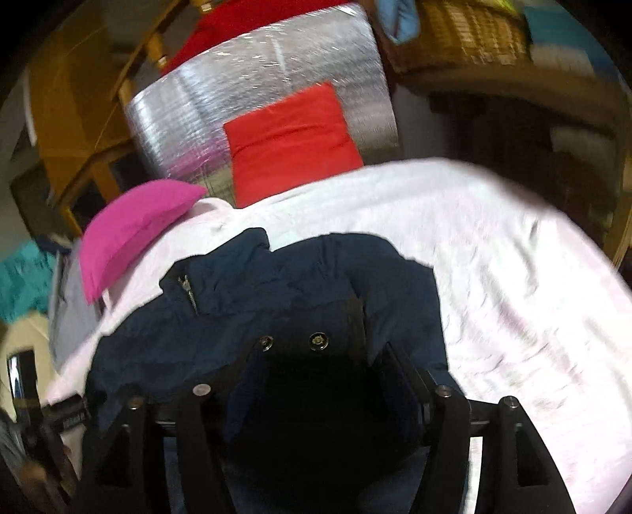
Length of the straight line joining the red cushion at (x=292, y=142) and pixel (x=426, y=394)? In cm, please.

roughly 74.2 cm

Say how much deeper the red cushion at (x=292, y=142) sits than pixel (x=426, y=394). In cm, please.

roughly 58.0 cm

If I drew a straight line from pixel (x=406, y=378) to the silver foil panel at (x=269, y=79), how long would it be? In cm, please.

roughly 93.5 cm

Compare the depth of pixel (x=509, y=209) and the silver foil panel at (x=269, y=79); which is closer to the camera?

pixel (x=509, y=209)

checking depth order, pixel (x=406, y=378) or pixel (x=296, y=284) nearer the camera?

pixel (x=406, y=378)

